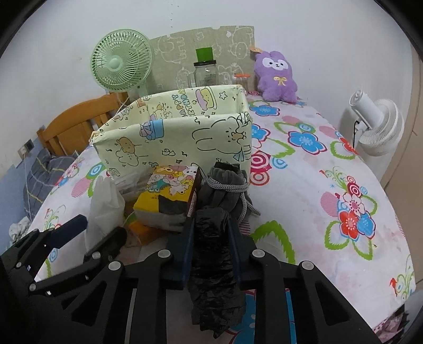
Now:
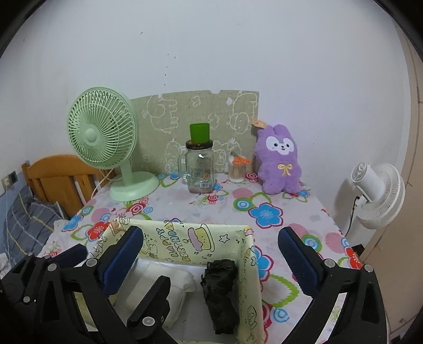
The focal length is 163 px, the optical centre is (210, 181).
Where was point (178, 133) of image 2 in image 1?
[187, 62]
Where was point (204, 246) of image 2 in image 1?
[208, 104]
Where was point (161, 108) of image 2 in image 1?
[170, 44]
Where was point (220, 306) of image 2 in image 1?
moved
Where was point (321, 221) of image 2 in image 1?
[315, 118]
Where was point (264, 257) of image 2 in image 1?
[262, 129]
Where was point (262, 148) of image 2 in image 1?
[259, 66]
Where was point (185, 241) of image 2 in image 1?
[193, 102]
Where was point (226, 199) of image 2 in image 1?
hidden
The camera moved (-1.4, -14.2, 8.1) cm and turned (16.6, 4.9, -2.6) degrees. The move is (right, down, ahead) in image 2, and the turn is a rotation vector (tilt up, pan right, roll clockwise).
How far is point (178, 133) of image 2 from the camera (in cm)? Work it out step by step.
In image 1: (187, 62)
Lens distortion: too large to triangulate
Depth by eye ≈ 52.5 cm
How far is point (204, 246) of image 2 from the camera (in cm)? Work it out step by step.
In image 1: (208, 104)
Lens distortion: too large to triangulate
Depth by eye ≈ 20.8 cm
